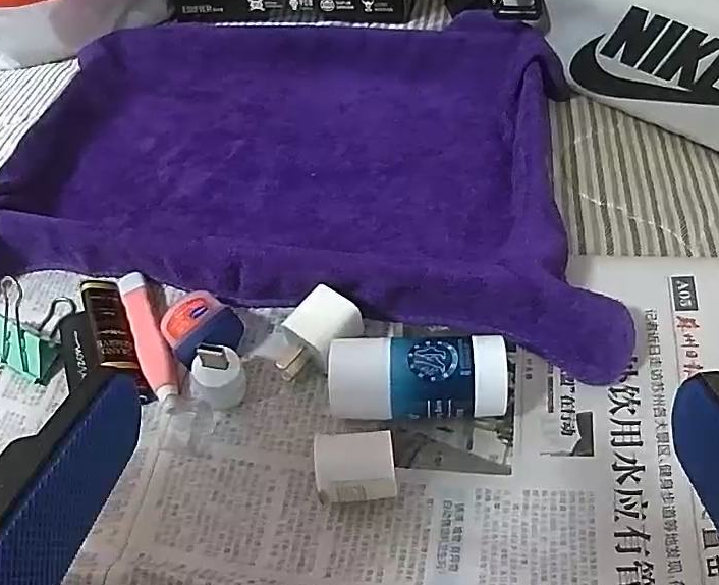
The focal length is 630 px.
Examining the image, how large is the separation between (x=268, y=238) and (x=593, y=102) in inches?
9.59

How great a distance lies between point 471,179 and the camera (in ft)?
1.178

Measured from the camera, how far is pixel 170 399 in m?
0.289

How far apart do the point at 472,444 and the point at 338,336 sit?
0.077 m

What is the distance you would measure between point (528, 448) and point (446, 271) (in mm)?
89

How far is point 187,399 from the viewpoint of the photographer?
0.297 m

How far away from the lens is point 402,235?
339 mm

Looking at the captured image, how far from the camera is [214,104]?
1.407 feet

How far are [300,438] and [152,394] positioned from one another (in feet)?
0.258

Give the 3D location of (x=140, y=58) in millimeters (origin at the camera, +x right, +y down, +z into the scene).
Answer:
(-176, -177, 446)

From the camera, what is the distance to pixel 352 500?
24.8 centimetres

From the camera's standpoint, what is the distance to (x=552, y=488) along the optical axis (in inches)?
9.93

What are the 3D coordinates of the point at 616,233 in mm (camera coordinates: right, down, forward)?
(144, -30, 331)

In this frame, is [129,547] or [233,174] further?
[233,174]

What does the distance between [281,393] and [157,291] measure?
0.316ft

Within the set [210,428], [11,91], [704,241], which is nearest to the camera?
[210,428]

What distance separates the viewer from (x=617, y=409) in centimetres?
27.0

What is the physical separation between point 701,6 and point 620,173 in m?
0.116

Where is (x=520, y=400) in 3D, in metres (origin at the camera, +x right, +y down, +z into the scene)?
(0.073, 0.051, 0.281)

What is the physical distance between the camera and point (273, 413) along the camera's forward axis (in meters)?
0.289

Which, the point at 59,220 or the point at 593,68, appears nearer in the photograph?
the point at 59,220

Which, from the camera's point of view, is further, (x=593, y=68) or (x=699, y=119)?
(x=593, y=68)

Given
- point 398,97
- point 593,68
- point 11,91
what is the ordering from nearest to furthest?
point 593,68 < point 398,97 < point 11,91
